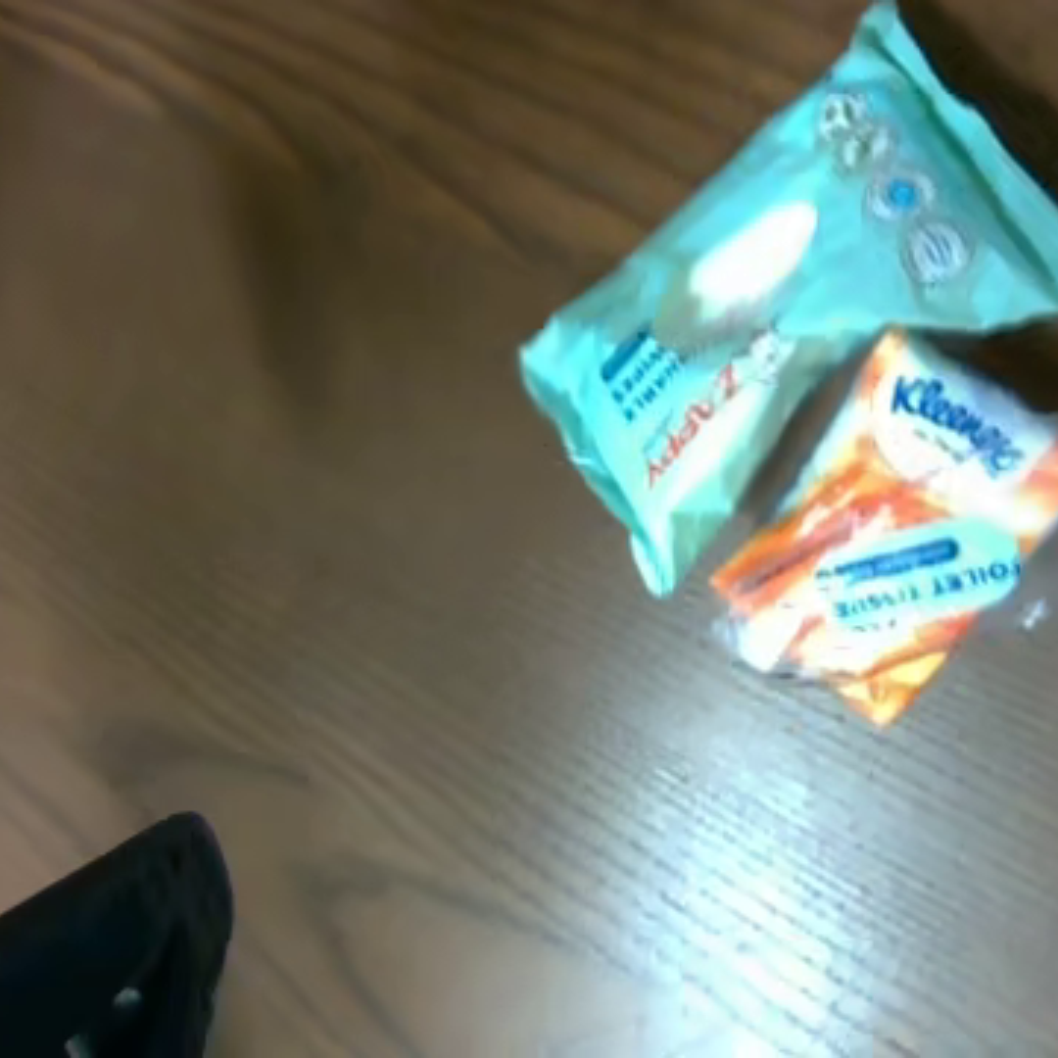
the small orange packet at 950,474 long side: 7.4 centimetres
the small orange packet at 950,474 width across: 4.7 centimetres
distance from camera to the small orange packet at 950,474: 19.3 centimetres
the wipes packet at 871,224 distance from viewpoint: 18.6 centimetres
